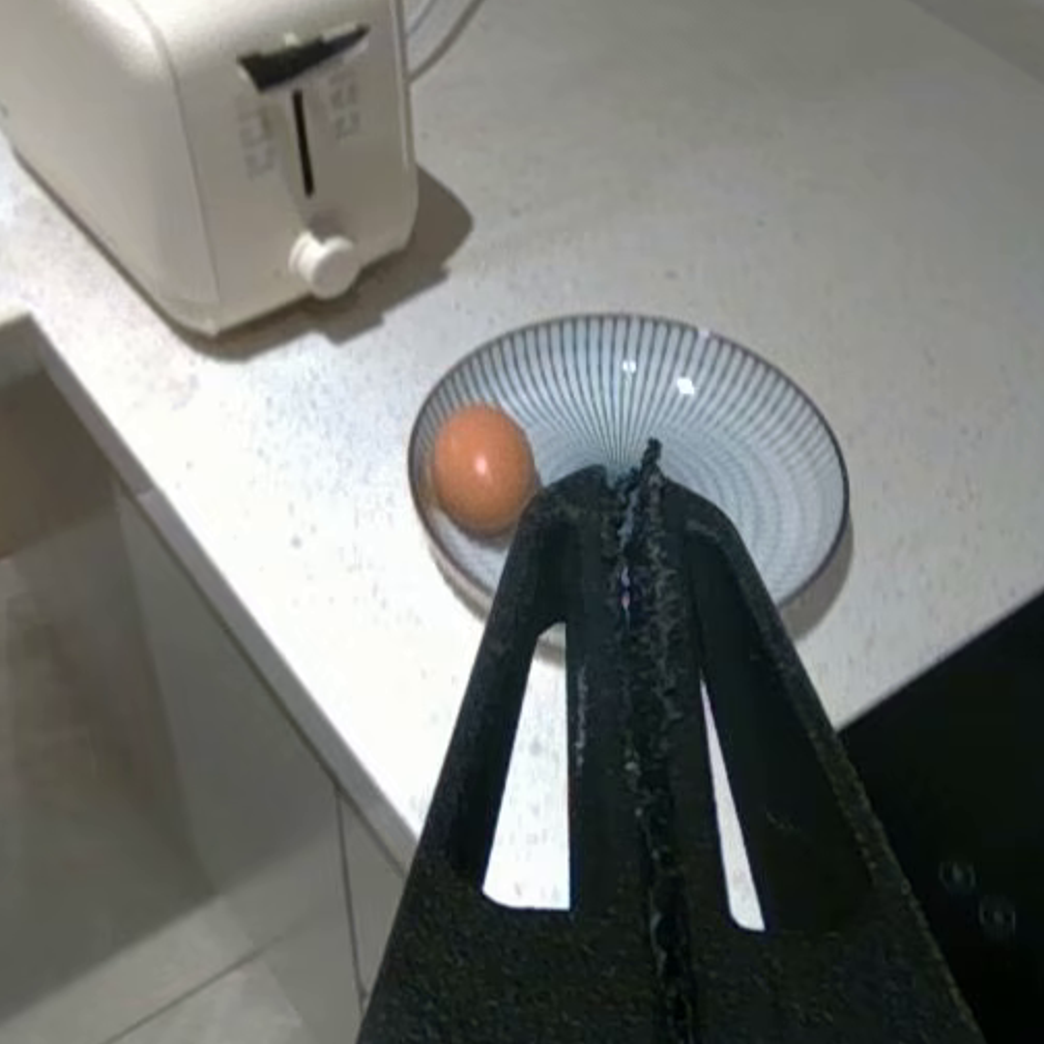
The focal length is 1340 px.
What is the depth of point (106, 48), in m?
0.515
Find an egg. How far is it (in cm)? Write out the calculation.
Location: (479, 452)
Endpoints: (484, 404), (484, 533)
Apparent size = 533 − 404 = 129 px
Physical size ≈ 5.2 cm
Depth = focal length × physical size / apparent size = 1340 × 5.2 / 129 = 54.0 cm
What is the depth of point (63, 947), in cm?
130.5
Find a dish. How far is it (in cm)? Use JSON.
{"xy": [610, 386], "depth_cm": 59.7}
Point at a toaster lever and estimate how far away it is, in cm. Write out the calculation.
Location: (286, 65)
Endpoints: (248, 75), (354, 46)
Apparent size = √((354 − 248)² + (75 − 46)²) = 110 px
Physical size ≈ 4.4 cm
Depth = focal length × physical size / apparent size = 1340 × 4.4 / 110 = 53.6 cm
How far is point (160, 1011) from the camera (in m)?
1.269
